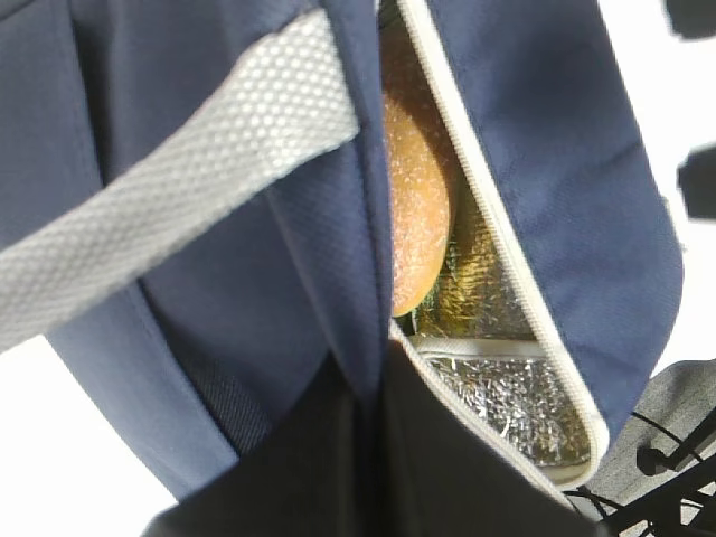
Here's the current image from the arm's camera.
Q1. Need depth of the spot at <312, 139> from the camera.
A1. 9.4 centimetres

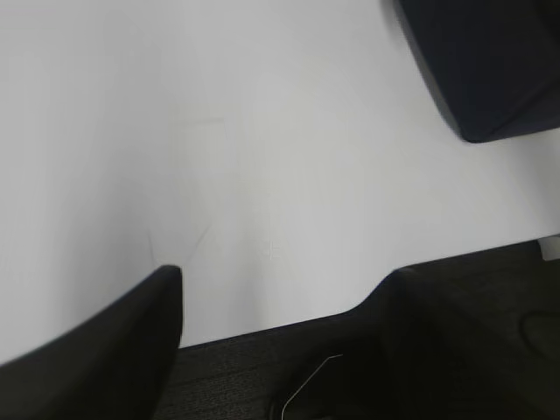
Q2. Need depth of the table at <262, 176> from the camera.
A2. 37.2 centimetres

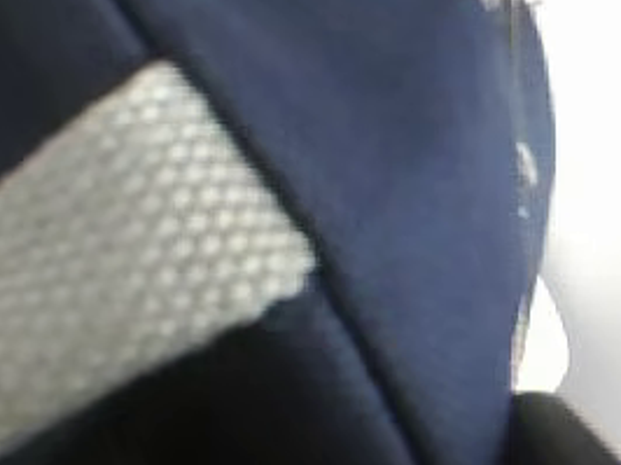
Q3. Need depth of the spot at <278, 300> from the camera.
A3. 9.0 centimetres

